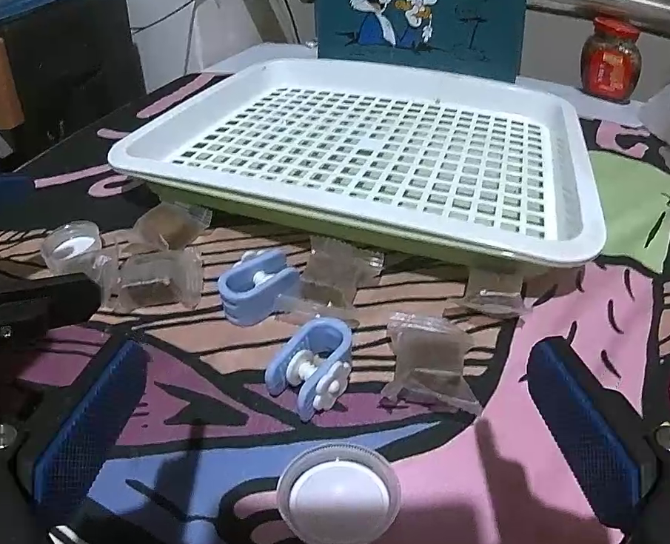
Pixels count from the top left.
Estimate how far from the lens the empty white tray near 583,221 is. Answer: approx. 0.21 metres
Estimate how far from the lens the round white-capped dish near 337,483 is. Answer: approx. 0.15 metres
Estimate how far from the lens the surface at 370,451 is. Answer: approx. 0.16 metres
Estimate how far from the lens the surface at 499,344 is. Answer: approx. 0.20 metres
Estimate how far from the lens the surface at 666,262 is. Answer: approx. 0.23 metres
Estimate how far from the lens the surface at 291,345 is. Answer: approx. 0.18 metres
Identify the one closer to the camera: the surface at 608,56 or the surface at 447,405. Answer: the surface at 447,405
